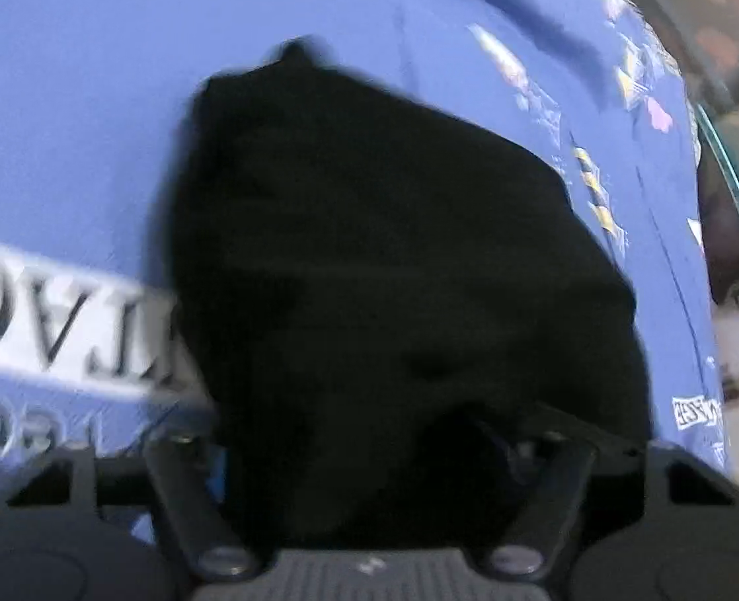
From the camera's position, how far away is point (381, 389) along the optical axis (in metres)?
0.130

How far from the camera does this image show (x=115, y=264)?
148mm

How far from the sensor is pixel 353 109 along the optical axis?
17.6 centimetres

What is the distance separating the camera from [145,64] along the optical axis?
0.584 ft

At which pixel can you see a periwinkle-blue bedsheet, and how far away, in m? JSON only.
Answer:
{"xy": [26, 75], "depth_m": 0.138}

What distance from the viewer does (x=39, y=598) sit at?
0.144 ft

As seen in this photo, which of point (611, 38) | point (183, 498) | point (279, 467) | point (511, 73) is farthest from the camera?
point (611, 38)

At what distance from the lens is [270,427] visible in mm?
127

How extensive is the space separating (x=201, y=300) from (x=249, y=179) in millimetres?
42

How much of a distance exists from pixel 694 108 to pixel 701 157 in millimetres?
129

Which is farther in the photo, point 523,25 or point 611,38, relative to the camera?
point 611,38

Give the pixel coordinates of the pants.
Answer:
(392, 252)

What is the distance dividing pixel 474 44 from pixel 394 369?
39.3 centimetres

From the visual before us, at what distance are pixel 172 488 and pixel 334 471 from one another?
0.174 feet

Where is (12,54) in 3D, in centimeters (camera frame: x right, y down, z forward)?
(-13.5, -9.4, 13.5)

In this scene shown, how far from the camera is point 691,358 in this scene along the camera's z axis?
520 mm

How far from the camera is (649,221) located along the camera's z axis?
1.962ft

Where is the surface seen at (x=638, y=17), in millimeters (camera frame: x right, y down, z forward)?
(480, -506, 684)

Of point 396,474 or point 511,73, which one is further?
point 511,73
